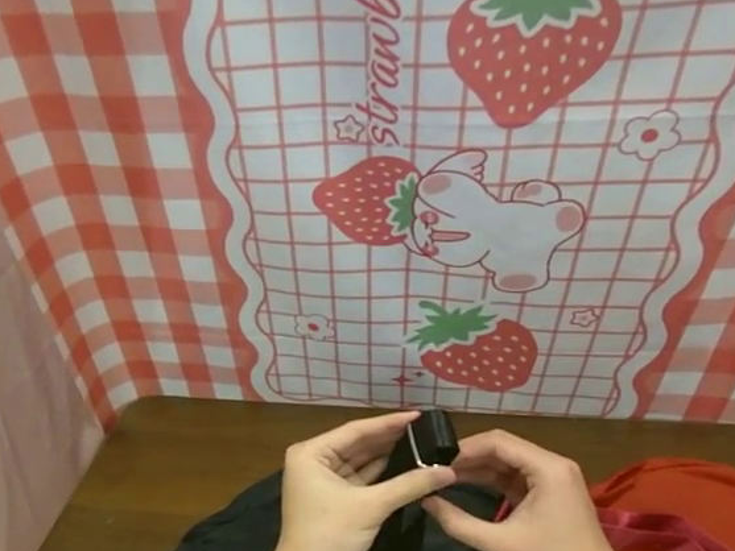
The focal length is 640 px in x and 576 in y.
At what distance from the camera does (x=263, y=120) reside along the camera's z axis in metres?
0.587

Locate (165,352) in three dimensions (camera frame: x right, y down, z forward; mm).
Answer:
(-264, 110, 805)

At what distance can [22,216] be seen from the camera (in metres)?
0.627

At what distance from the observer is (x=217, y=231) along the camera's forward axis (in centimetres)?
67.4

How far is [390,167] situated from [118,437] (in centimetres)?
53.9

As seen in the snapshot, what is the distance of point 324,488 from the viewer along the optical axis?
16.00 inches

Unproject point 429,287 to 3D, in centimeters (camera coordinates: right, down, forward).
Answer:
(6.5, 1.5, 70.1)

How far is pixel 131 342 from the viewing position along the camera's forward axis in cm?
79.6

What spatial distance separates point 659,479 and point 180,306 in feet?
1.831

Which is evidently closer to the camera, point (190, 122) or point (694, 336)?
point (190, 122)

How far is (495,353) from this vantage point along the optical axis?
29.44 inches

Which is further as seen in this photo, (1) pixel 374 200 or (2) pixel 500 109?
(1) pixel 374 200

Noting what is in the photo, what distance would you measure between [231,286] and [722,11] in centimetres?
51.0

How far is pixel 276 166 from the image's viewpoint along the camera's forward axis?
61.3cm

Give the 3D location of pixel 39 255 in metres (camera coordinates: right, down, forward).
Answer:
(-0.354, -0.025, 0.658)

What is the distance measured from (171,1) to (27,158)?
0.239 m

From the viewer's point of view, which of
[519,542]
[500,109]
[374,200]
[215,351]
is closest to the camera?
[519,542]

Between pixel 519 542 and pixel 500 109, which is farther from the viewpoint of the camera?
pixel 500 109

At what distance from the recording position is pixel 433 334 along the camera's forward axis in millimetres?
739

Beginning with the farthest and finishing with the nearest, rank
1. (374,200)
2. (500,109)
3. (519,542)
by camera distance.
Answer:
(374,200), (500,109), (519,542)

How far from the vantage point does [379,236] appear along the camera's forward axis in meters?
0.662

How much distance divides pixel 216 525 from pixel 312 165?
433 mm

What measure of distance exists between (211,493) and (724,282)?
59.7cm
